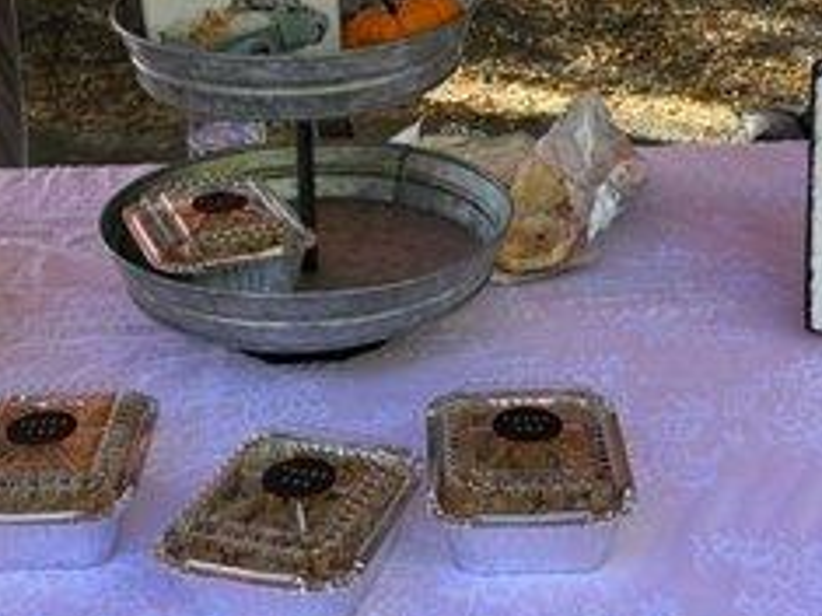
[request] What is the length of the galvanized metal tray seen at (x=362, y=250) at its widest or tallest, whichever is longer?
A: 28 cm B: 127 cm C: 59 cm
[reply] A
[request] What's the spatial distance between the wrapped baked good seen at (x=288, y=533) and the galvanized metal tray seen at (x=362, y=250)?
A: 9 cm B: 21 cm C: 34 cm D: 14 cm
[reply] C
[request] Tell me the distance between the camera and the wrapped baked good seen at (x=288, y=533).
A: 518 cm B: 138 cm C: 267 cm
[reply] B
